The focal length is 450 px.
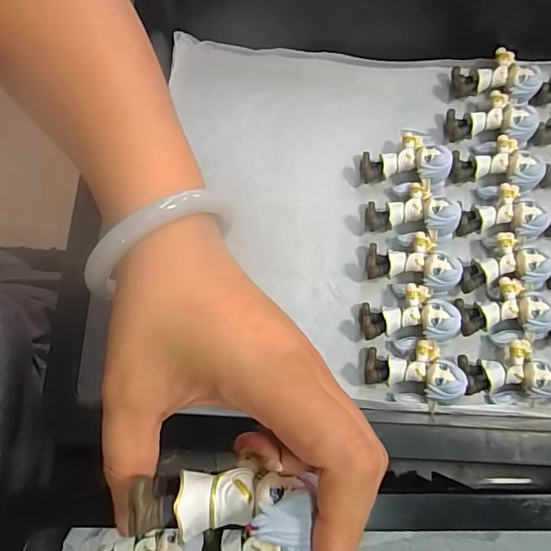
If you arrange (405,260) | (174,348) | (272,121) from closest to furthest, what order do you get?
(174,348) < (405,260) < (272,121)

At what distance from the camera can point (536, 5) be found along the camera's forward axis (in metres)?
0.325

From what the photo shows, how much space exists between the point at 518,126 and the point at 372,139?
103 millimetres

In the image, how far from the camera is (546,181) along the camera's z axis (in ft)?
1.058

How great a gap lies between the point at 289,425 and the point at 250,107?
0.890 ft

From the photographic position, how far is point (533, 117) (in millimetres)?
318

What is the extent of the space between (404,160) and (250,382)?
0.790 ft

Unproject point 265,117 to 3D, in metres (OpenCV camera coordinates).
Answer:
(-0.007, -0.120, 0.338)

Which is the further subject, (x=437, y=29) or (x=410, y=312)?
(x=437, y=29)

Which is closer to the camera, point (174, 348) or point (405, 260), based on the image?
point (174, 348)

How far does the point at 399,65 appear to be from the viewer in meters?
0.361

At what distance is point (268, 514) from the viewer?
0.132 meters

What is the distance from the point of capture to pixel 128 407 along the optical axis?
0.143m

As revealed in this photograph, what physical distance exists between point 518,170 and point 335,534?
0.286 meters

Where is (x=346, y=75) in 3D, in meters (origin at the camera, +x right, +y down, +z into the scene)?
(0.057, -0.160, 0.358)

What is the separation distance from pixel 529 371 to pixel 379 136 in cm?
19.8

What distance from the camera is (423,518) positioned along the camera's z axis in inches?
8.12

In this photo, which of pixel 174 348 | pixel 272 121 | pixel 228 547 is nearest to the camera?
pixel 174 348

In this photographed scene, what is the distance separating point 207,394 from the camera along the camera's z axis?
0.470 feet

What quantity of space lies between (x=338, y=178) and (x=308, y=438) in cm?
24.7

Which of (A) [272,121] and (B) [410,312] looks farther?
(A) [272,121]

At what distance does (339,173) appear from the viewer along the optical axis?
1.108 feet

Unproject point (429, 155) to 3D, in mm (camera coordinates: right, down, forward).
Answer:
(109, -84, 313)
